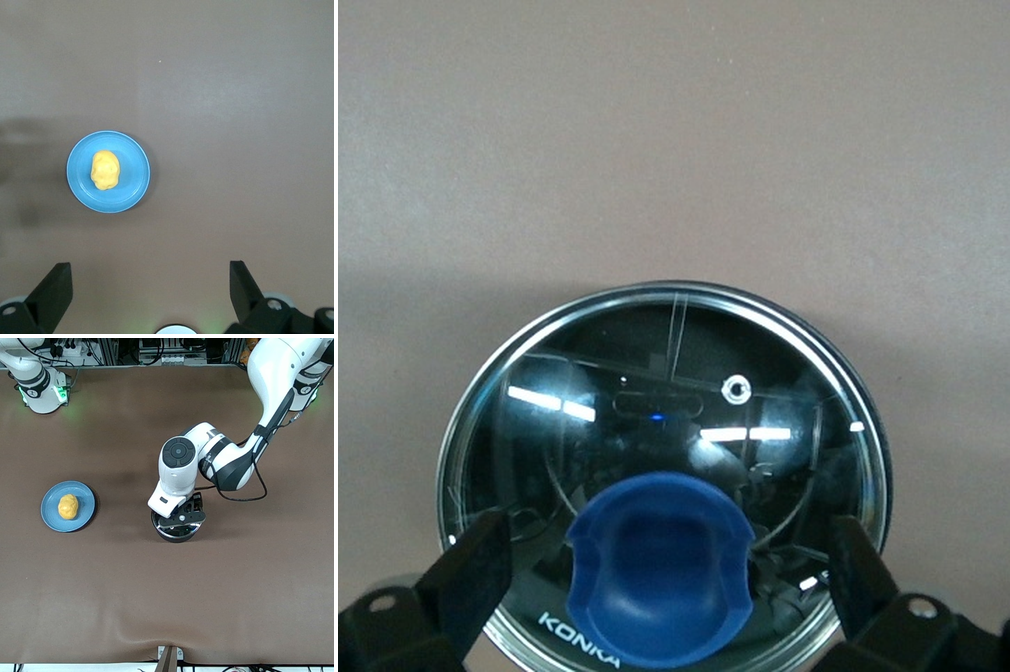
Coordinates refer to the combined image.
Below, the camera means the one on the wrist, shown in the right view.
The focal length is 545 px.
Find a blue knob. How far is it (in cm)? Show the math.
Position in the image: (657, 567)
Endpoints: (572, 570), (747, 570)
Size in pixels = 747 - 572 = 175 px
True size ≈ 5.3 cm
Distance = focal length · true size / size in pixels = 545 · 5.3 / 175 = 16.5 cm
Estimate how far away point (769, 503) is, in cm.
23.7
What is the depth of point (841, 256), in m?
0.281
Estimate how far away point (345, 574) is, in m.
0.299
